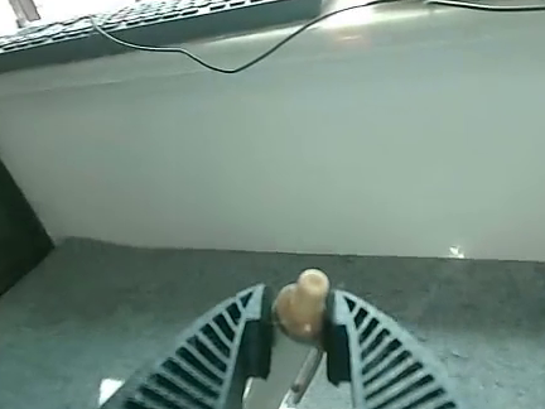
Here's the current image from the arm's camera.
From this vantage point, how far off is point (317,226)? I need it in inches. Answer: 25.1 inches.
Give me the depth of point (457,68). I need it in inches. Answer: 18.2 inches.
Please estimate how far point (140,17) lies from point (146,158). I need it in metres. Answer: 0.181 metres.
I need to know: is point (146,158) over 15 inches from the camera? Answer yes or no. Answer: Yes.
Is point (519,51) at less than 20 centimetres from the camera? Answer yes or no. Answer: No.
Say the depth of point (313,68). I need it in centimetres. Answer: 51.9 centimetres.
